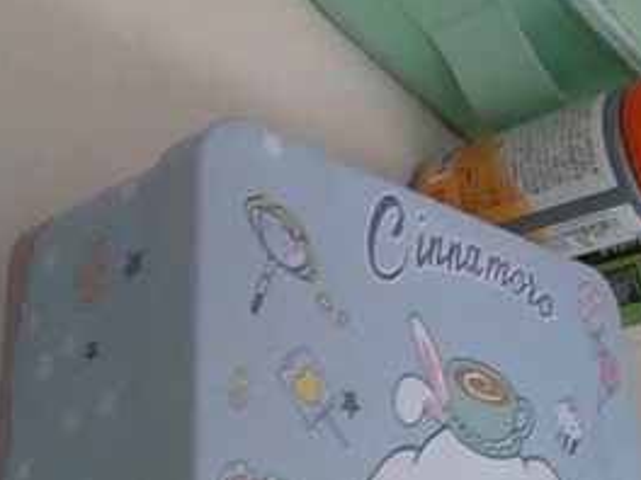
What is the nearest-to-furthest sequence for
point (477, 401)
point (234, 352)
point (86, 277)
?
point (234, 352) < point (86, 277) < point (477, 401)

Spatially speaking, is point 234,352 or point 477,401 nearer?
point 234,352

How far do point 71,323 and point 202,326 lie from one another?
4.6 cm

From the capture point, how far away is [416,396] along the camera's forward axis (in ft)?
0.703

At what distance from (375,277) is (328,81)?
15.4cm

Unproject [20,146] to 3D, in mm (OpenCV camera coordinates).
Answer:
(-77, -24, 246)

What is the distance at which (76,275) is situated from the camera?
0.211 meters

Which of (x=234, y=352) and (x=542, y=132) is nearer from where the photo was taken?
(x=234, y=352)

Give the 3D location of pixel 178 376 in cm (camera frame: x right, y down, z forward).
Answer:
(-2.6, 2.5, 17.5)

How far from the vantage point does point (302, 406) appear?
0.187m

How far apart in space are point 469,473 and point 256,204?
8.3 centimetres

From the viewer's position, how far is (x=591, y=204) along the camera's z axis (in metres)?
0.319

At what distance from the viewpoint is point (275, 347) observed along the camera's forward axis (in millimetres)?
186

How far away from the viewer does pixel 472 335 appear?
23.7 cm

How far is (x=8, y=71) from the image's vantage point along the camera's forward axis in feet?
0.820

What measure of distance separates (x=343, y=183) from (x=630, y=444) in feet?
0.439

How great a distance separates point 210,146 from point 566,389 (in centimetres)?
13.3

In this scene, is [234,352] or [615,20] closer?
[234,352]

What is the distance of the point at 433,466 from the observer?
213 mm

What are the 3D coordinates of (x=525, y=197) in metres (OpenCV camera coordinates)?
(0.071, -0.015, 0.331)

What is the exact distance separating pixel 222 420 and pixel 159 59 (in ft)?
0.496

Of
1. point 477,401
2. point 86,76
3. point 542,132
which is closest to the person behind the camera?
point 477,401

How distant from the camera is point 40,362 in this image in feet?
0.700
